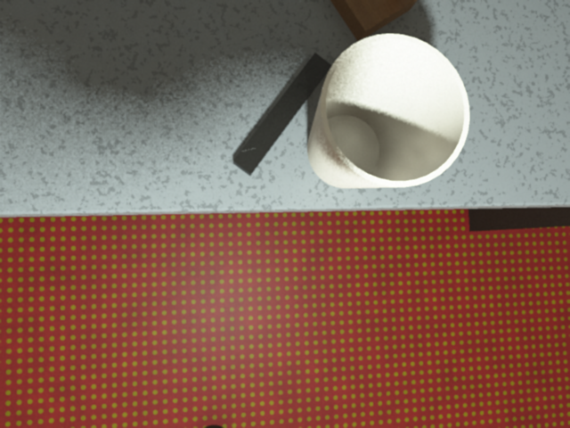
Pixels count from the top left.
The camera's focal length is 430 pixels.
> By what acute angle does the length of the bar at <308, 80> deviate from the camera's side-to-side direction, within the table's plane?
54°.
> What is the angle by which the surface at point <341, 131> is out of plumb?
90°.
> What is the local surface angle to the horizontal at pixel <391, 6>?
0°.
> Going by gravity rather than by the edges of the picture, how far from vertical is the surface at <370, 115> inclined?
7°.
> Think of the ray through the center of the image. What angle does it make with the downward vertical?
9°.
